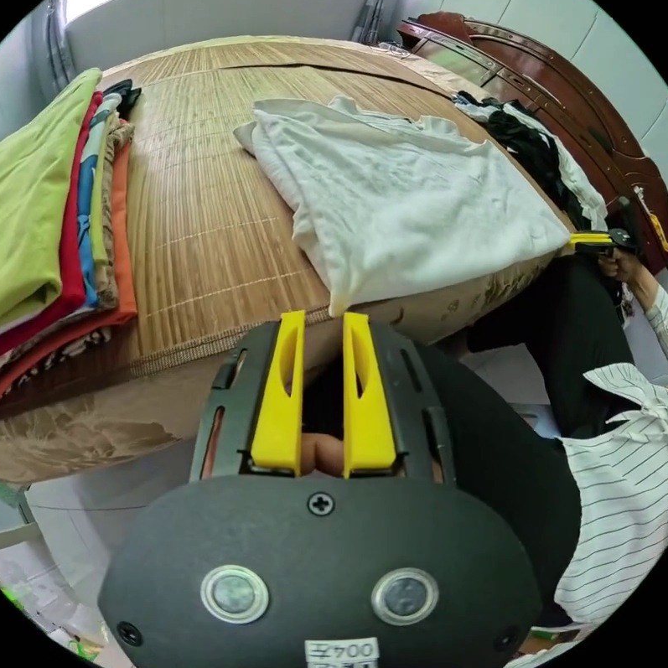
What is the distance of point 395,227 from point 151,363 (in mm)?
507

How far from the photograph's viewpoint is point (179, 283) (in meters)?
0.330

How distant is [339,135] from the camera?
1.729 feet

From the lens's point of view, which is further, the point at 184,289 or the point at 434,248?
the point at 434,248

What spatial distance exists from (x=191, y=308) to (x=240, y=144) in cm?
48.5

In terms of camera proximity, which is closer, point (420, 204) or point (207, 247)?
point (207, 247)

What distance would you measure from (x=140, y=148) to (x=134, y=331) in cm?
59.9

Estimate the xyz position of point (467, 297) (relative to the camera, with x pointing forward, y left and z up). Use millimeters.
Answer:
(563, -351, 90)

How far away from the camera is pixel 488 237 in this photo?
0.534 m

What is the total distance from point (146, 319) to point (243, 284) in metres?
0.172

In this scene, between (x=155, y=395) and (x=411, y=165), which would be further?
(x=411, y=165)

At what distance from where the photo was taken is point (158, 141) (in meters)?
0.420

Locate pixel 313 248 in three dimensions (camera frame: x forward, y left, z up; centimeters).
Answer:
(36.9, 3.2, 13.9)

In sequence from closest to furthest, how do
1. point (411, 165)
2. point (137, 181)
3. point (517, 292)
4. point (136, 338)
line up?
point (136, 338) → point (137, 181) → point (411, 165) → point (517, 292)

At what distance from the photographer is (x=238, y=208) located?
40.1 centimetres

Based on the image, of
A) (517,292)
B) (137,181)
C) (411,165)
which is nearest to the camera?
(137,181)

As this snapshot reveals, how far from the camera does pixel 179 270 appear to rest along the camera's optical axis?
336 millimetres

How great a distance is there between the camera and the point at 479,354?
1535mm

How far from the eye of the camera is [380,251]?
412mm

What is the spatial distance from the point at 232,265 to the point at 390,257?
281mm

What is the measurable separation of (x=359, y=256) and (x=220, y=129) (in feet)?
1.968

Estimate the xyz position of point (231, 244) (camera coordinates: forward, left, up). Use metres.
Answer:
(0.374, 0.180, 0.157)

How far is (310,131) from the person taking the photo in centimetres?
49.3
